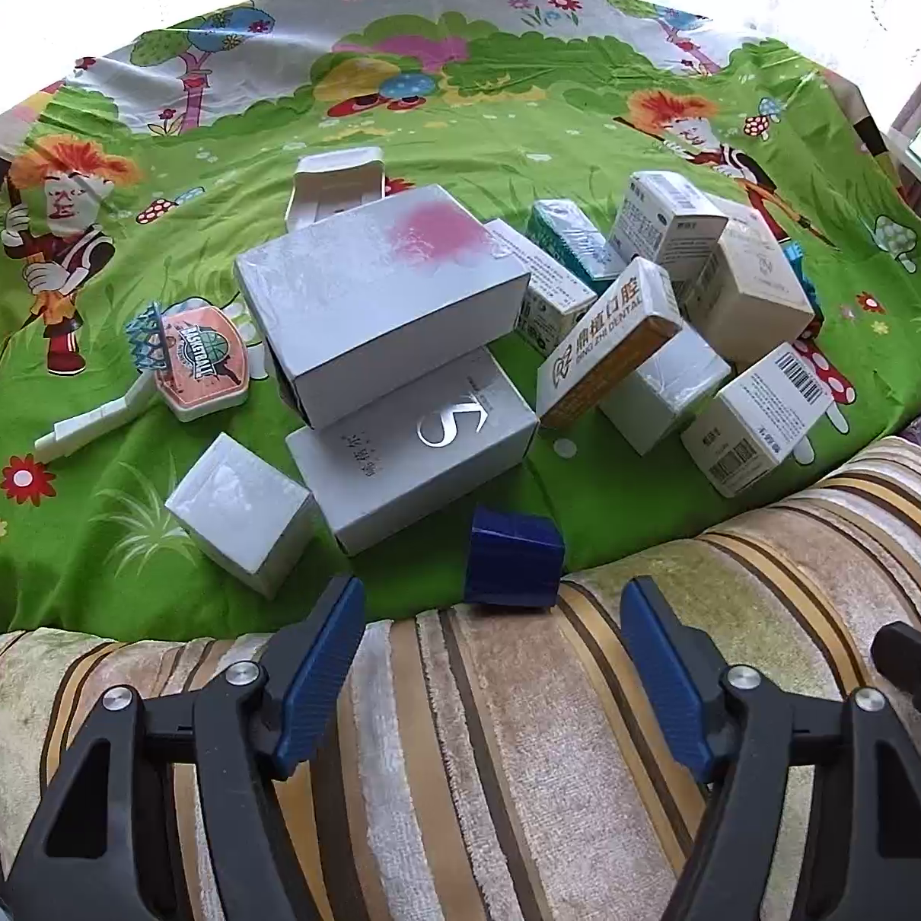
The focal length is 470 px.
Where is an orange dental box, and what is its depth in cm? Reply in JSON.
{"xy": [613, 344], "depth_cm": 15.6}
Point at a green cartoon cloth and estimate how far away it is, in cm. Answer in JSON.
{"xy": [118, 564], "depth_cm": 15.2}
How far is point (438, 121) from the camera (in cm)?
34.1
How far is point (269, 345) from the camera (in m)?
0.132
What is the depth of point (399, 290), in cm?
14.2
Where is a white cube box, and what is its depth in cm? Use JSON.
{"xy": [241, 512], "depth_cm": 13.1}
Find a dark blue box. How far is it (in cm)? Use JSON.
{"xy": [513, 559], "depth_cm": 12.8}
